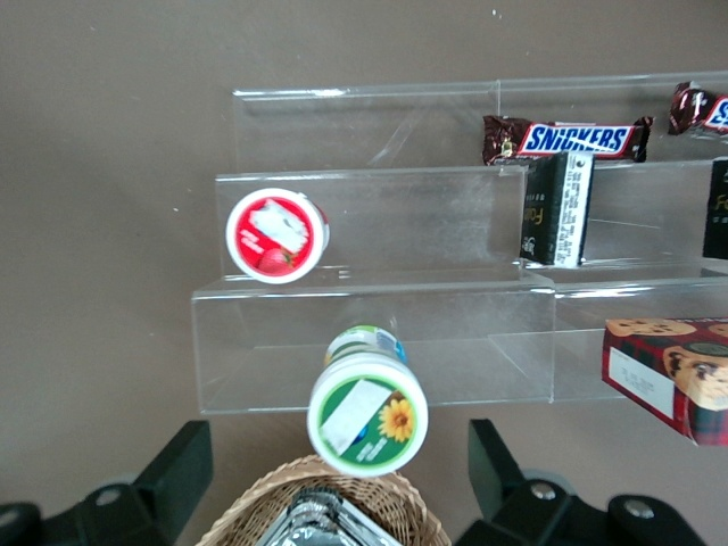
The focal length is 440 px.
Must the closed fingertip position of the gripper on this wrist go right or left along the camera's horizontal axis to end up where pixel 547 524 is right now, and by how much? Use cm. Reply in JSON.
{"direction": "right", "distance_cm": 4.4}

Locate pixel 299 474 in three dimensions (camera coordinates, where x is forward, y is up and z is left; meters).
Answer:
(0.376, -0.173, 0.060)

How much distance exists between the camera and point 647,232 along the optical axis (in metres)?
0.405

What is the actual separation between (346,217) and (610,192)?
24.8 cm

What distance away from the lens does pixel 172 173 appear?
0.411 meters

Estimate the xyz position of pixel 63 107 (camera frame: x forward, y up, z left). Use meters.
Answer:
(0.401, 0.154, 0.283)

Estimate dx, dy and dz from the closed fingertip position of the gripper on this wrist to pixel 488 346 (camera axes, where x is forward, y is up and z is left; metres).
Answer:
(0.130, 0.006, -0.087)

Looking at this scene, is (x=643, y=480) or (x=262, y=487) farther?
(x=643, y=480)

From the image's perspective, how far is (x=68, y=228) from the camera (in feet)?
1.360

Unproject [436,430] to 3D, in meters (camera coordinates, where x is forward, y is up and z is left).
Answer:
(0.447, -0.160, -0.068)

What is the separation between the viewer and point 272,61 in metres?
0.401

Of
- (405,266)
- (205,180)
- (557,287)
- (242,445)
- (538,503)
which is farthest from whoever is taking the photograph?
(242,445)

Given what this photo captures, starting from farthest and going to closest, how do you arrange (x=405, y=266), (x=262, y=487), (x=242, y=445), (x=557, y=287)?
(x=242, y=445) → (x=262, y=487) → (x=405, y=266) → (x=557, y=287)

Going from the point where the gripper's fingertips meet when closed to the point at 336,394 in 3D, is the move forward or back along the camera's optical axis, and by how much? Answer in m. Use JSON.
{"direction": "forward", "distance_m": 0.041}

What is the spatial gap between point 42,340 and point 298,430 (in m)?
0.267

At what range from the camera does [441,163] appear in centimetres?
41.4

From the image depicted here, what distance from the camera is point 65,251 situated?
16.42 inches

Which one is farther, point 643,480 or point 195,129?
point 643,480

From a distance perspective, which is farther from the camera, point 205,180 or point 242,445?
point 242,445

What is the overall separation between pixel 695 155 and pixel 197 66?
465 millimetres

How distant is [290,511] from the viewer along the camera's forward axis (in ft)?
1.218

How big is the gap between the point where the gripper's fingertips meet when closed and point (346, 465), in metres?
0.056

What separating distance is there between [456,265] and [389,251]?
0.054m

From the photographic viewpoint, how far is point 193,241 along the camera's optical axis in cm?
41.8

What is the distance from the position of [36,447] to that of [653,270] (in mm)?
620

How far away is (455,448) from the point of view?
449mm

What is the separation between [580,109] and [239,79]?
1.050ft
